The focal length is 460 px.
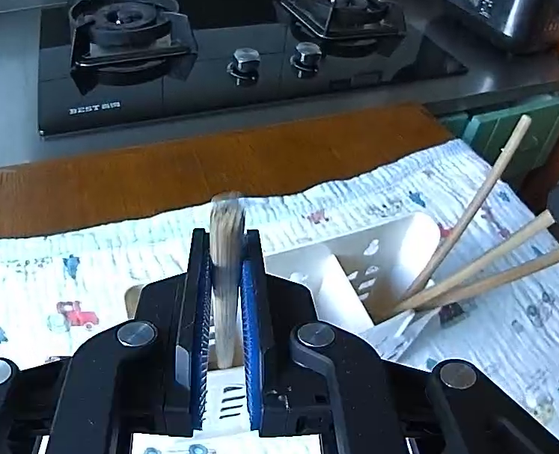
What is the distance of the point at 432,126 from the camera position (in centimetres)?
63.4

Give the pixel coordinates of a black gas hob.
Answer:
(245, 63)

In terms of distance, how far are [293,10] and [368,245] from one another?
69.1cm

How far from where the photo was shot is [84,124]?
0.55 m

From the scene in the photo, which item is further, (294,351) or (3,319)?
(3,319)

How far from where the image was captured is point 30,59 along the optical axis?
63.9 cm

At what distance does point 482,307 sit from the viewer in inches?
16.76

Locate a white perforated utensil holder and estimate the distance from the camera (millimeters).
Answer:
[364, 250], 301 millimeters

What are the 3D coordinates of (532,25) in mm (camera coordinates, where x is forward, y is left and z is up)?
(818, -560, 394)

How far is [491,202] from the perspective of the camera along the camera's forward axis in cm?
52.7

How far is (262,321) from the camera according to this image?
0.09m

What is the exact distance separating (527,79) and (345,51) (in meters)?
0.41

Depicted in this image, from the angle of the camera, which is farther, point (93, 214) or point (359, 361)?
point (93, 214)

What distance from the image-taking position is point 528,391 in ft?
1.19

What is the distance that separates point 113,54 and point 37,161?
25.4 cm

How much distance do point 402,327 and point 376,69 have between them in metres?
0.58

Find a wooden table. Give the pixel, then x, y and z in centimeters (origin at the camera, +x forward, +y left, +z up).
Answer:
[147, 167], at (50.4, 14.8, 6.5)

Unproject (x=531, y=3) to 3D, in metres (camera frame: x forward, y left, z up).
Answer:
(0.778, -0.546, 0.428)

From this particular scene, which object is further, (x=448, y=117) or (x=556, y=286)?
(x=448, y=117)

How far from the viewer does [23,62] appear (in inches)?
24.78

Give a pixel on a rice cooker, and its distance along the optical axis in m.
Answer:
(499, 3), 0.814 m
